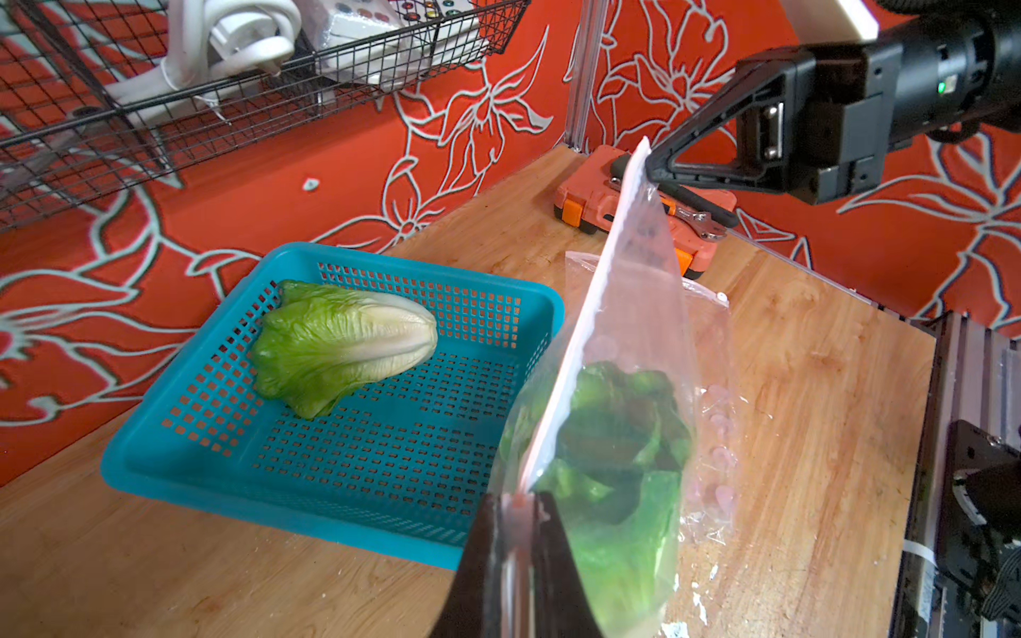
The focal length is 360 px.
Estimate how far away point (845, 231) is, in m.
0.60
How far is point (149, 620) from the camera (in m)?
0.30
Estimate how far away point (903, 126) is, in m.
0.19
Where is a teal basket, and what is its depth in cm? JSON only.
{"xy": [374, 477], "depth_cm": 37.5}
